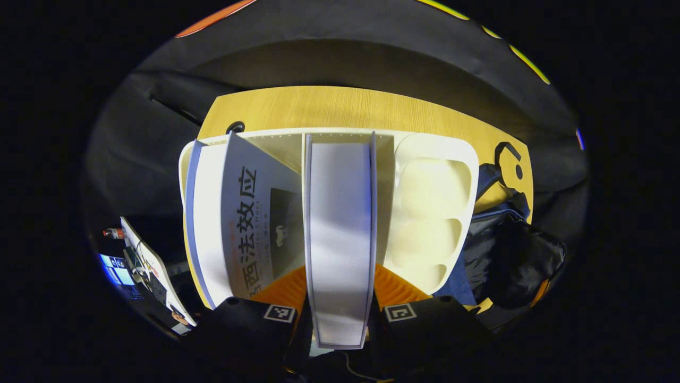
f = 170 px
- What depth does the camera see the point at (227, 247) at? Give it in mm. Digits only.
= 78
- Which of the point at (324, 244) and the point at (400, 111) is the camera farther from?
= point at (400, 111)
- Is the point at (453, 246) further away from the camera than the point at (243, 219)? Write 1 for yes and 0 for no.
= 1
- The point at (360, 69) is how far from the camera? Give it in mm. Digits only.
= 245
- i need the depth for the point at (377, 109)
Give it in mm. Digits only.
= 325
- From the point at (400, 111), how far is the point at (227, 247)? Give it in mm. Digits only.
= 407
